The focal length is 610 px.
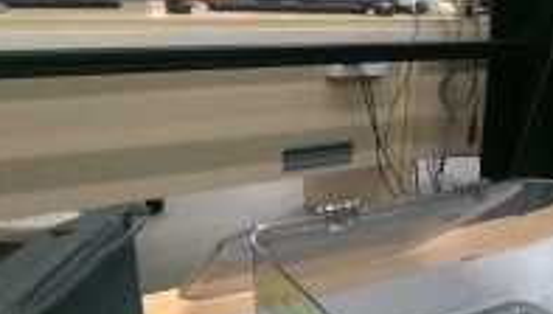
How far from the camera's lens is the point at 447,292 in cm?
41.7

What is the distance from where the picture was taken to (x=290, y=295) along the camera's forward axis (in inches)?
10.76

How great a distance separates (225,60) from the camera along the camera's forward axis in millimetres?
1134

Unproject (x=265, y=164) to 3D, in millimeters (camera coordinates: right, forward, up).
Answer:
(-23, 1589, -20)

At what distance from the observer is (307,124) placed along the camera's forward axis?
1.588 metres

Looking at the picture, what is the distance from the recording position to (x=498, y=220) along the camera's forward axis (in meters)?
0.411

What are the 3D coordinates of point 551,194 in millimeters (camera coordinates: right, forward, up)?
(191, 401, -26)

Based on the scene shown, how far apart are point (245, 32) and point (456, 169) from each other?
1331 millimetres

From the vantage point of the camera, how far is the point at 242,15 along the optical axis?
151.4 centimetres

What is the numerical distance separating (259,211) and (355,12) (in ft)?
2.779

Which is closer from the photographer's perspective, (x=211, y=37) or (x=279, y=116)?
(x=211, y=37)

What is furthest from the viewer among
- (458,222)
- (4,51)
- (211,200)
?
(211,200)

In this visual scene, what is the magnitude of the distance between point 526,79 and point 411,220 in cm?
124.7

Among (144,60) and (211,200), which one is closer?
(144,60)

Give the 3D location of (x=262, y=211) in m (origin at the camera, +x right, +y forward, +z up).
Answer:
(-0.044, 2.232, -0.201)

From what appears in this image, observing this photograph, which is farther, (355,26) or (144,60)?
(355,26)

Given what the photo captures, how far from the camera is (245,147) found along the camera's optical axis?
5.089ft

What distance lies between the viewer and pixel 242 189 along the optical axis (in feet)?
8.021

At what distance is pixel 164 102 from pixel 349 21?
0.492 m

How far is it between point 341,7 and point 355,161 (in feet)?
1.424

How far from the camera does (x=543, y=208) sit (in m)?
0.409

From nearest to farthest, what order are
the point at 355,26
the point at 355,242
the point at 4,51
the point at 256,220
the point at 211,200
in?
the point at 355,242, the point at 4,51, the point at 355,26, the point at 256,220, the point at 211,200

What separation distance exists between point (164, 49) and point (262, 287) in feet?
2.700
